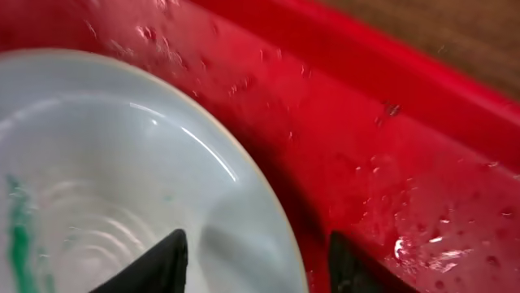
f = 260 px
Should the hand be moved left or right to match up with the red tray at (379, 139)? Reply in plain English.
Right, judging by the image.
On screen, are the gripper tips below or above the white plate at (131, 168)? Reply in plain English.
The gripper tips appear below the white plate at (131, 168) in the image.
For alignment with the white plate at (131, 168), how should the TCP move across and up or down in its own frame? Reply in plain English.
Shift 50 mm left and 20 mm up.
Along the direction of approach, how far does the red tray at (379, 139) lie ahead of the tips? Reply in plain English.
19 mm along the approach axis.
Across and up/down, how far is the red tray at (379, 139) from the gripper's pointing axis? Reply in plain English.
Move the gripper 46 mm right and 32 mm up.
